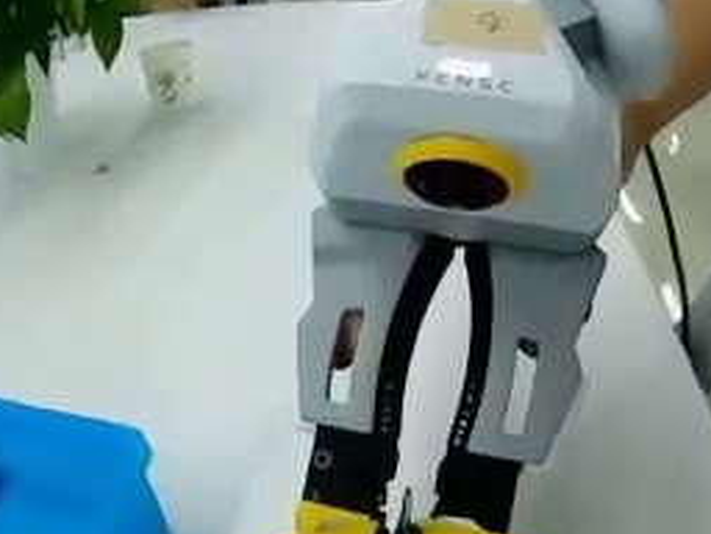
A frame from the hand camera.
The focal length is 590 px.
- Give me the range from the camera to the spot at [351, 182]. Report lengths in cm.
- About 13.9 cm
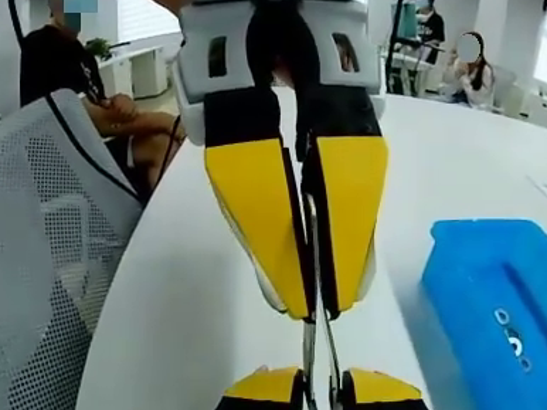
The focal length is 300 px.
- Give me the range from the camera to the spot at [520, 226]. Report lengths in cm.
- About 19.4 cm
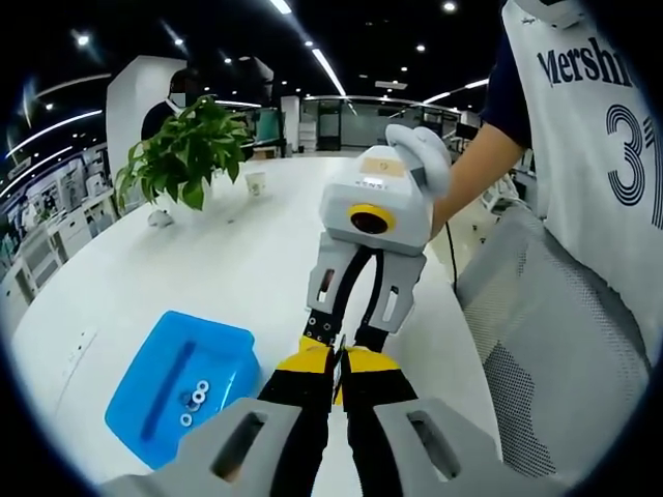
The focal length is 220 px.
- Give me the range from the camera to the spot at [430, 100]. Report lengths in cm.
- About 452.0 cm
